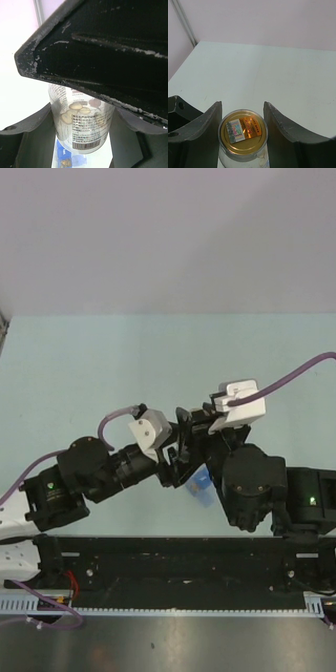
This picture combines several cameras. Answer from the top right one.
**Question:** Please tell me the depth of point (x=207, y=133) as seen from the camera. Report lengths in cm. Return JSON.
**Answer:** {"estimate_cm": 8.7}

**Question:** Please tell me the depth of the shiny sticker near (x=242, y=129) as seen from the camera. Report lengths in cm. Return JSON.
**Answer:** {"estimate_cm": 12.3}

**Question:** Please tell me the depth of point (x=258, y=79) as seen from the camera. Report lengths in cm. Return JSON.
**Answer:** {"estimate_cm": 70.1}

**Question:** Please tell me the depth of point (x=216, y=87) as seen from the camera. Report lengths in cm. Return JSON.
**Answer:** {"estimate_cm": 70.4}

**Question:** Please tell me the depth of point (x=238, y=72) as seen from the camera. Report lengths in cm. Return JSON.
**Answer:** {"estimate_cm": 74.4}

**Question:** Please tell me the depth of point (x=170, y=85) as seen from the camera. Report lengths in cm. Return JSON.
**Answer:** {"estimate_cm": 75.7}

